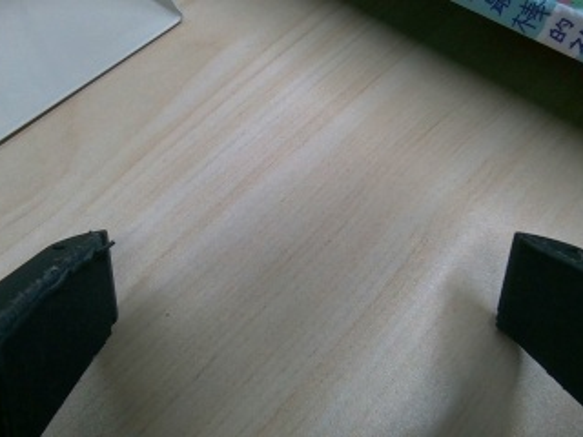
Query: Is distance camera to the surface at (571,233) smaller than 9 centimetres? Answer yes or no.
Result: no
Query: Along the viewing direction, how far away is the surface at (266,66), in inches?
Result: 5.3 inches, roughly.
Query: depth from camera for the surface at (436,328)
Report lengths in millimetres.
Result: About 97 millimetres.
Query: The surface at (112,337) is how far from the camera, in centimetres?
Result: Its depth is about 9.2 centimetres.
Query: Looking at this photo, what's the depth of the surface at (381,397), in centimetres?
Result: That's 8.9 centimetres.
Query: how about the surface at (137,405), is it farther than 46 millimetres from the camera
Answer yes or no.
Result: yes
